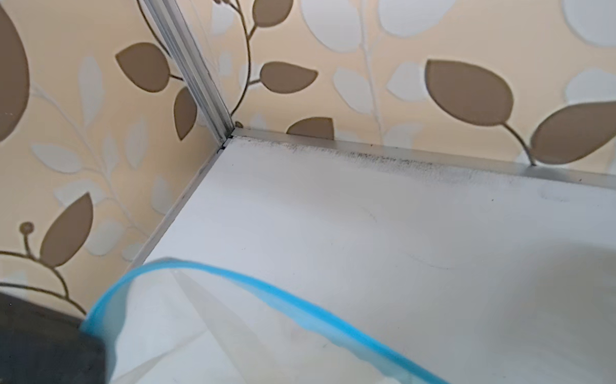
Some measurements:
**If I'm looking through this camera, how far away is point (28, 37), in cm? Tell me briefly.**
Point (28, 37) lies at roughly 40.2 centimetres from the camera.

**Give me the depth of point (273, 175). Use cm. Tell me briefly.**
Looking through the camera, point (273, 175) is about 56.4 centimetres away.

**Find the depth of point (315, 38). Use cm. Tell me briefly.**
Point (315, 38) has a depth from the camera of 48.7 centimetres.

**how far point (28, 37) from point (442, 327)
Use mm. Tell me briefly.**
Point (28, 37) and point (442, 327) sit about 568 millimetres from each other.

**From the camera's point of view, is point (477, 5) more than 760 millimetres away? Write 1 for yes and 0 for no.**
0

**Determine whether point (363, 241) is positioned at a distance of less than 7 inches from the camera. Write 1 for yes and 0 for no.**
0

